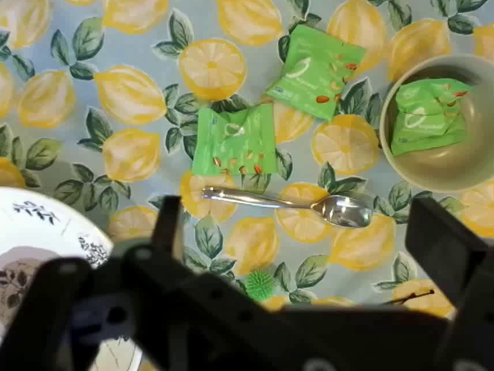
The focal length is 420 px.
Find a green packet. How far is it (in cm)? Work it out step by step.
Location: (322, 59)
Opposite edges: (299, 109), (331, 36)
Apparent size = sqrt((331 - 299)^2 + (109 - 36)^2) = 80 px
Real size: about 9.2 cm
Depth = focal length * real size / apparent size = 420 * 9.2 / 80 = 48.3 cm
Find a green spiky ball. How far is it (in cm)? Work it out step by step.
Location: (259, 280)
Opposite edges: (244, 280), (273, 290)
Apparent size = sqrt((273 - 244)^2 + (290 - 280)^2) = 31 px
Real size: about 4.0 cm
Depth = focal length * real size / apparent size = 420 * 4.0 / 31 = 54.2 cm
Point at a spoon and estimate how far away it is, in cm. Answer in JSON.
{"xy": [343, 210], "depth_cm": 51.8}
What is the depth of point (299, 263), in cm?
54.4
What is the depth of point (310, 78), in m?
0.482
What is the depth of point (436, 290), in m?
0.536
